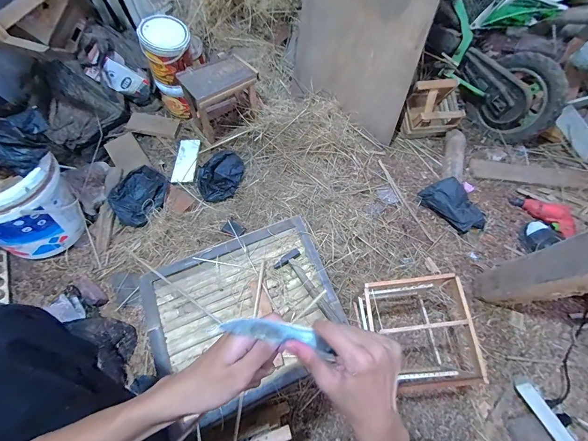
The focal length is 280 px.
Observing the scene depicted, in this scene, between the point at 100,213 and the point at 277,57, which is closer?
the point at 100,213

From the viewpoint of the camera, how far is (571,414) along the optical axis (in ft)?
2.583

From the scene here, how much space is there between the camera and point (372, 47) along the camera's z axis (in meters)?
1.114

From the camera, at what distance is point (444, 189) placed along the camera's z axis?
42.20 inches

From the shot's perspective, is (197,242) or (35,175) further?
(197,242)

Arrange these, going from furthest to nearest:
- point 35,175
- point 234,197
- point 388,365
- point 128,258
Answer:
point 234,197, point 128,258, point 35,175, point 388,365

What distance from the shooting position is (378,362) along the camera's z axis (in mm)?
289

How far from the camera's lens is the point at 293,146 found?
1211mm

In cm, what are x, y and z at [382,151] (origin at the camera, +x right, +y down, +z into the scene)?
(40.0, -31.6, 127.3)

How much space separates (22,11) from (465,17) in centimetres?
165.1

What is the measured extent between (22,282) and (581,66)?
2.504m

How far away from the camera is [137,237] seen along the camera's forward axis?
102.9 centimetres

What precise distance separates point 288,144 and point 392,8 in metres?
0.623

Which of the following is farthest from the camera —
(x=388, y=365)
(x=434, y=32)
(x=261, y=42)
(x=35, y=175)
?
(x=261, y=42)

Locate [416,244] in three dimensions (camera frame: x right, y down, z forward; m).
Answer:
(0.457, 0.090, 1.049)

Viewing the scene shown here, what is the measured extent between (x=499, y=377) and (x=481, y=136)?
3.312ft

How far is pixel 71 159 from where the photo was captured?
47.73 inches

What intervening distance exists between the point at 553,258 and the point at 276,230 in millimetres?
652

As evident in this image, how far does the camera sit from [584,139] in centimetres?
125.1

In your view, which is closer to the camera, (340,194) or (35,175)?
(35,175)

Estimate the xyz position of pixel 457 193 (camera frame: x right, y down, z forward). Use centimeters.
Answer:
(61.5, -10.3, 106.0)

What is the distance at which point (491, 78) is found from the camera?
1.220 meters

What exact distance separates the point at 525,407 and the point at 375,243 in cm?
61.4
